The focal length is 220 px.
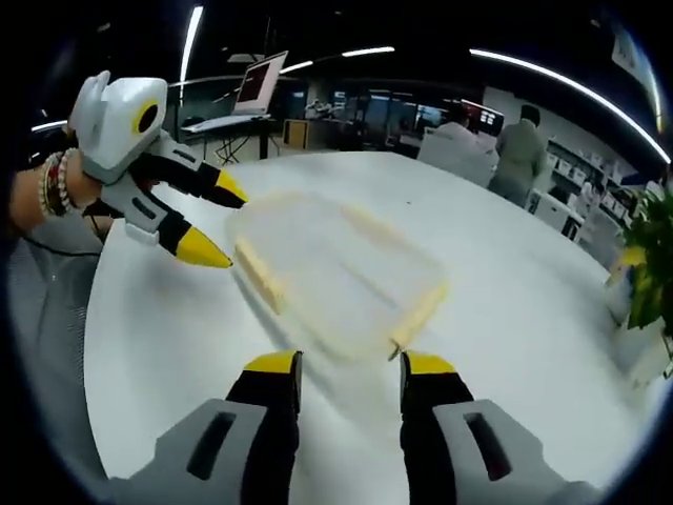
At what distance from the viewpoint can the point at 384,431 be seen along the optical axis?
114 millimetres

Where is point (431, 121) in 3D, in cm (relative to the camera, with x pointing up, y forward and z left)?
(297.1, 398.2, -190.2)

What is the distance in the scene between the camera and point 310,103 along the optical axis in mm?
4688

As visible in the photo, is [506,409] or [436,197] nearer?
[506,409]

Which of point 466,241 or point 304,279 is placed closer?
point 304,279

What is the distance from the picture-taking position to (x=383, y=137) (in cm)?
450.0

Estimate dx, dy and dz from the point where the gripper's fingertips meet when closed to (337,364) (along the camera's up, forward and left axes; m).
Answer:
(-0.028, 0.029, 0.018)

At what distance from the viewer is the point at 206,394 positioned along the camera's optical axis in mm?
114

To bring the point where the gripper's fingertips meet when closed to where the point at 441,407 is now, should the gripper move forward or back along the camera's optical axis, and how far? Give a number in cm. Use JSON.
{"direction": "back", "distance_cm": 7.3}

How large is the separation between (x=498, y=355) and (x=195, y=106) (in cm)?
611.7

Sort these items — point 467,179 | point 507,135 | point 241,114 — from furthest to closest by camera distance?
1. point 507,135
2. point 467,179
3. point 241,114

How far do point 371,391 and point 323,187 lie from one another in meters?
0.413

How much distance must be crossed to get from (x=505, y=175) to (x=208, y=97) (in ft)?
19.668

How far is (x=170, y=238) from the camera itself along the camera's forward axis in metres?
0.132

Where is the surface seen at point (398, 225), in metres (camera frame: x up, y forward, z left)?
(0.051, 0.357, -0.087)

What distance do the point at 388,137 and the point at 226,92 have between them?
4170mm

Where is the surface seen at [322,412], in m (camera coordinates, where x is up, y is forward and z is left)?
(-0.106, 0.123, 0.016)

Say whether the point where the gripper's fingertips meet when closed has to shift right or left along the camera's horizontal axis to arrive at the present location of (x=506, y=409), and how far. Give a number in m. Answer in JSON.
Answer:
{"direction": "right", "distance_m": 0.127}

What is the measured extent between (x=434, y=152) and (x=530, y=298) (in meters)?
1.182

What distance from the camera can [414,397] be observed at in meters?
0.066

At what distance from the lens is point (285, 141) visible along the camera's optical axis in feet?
15.587

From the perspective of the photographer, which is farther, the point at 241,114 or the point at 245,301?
the point at 241,114

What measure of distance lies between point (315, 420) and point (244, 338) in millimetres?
88

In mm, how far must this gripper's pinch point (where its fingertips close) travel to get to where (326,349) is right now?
50

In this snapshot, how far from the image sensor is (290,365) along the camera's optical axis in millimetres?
89

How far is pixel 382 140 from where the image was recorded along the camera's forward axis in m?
4.553

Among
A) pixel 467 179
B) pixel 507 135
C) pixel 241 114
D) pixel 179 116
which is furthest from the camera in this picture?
pixel 179 116
